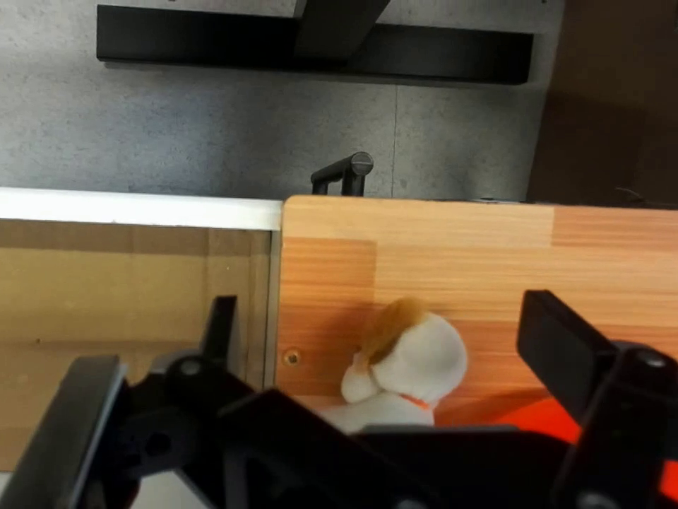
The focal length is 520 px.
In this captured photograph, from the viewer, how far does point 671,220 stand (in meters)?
0.225

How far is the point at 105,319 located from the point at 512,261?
0.694 feet

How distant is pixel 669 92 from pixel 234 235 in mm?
468

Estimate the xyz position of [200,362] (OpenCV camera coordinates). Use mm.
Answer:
(-31, 24, 114)

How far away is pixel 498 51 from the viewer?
2.577 ft

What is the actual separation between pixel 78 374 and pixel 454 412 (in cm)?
15.6

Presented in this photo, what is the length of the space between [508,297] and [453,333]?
0.040 metres

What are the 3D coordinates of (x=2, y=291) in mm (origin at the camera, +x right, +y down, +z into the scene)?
(-183, 20, 267)

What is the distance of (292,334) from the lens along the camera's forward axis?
0.202 meters

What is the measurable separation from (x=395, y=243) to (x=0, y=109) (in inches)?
29.52

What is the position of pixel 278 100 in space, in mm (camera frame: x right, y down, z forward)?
(-92, -232, 776)

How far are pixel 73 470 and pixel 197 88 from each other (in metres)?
0.753

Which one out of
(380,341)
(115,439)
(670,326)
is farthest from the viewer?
(670,326)

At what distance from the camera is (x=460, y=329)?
214mm

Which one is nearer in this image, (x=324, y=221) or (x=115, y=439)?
(x=115, y=439)

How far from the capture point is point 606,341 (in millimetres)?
138

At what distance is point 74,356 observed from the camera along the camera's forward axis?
280 millimetres

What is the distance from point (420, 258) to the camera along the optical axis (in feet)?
0.683

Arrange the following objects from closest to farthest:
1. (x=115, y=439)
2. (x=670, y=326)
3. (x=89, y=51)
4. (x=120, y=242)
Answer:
(x=115, y=439) < (x=670, y=326) < (x=120, y=242) < (x=89, y=51)

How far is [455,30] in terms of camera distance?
771 millimetres

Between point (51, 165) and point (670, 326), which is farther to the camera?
point (51, 165)

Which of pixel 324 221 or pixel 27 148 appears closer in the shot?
pixel 324 221

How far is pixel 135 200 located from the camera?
0.718 feet
